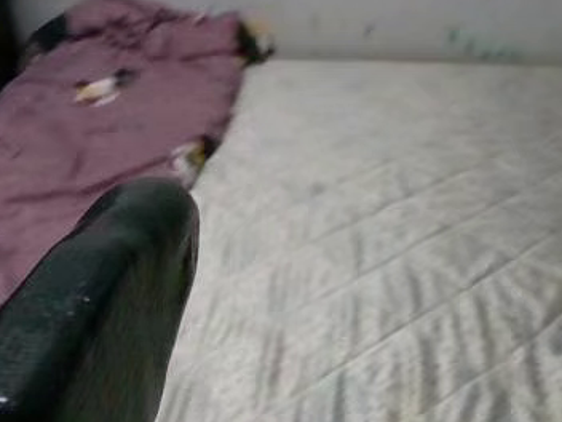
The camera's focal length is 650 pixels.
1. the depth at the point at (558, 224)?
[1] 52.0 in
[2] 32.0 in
2
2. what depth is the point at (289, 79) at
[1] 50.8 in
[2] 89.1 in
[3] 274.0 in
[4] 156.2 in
1
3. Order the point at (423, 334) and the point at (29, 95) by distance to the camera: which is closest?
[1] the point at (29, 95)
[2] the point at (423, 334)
2
